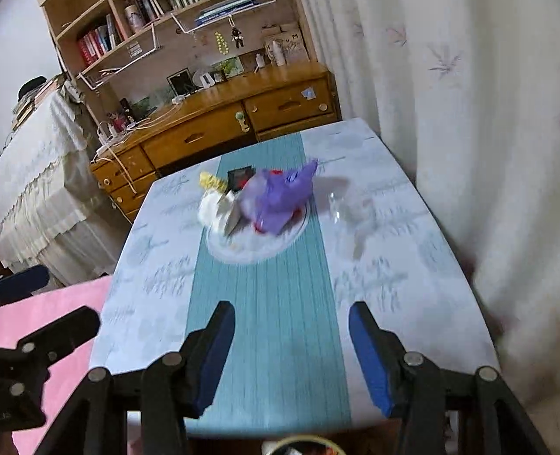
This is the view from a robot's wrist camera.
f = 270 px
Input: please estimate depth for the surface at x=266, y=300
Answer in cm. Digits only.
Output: 36.9
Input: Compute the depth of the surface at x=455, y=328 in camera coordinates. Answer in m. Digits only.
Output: 0.255
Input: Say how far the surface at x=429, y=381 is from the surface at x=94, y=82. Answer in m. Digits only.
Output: 1.558
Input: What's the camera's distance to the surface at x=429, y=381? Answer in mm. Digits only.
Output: 63
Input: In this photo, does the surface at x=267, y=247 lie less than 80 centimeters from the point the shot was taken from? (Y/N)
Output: Y
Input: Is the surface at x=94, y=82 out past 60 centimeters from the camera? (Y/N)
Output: Y
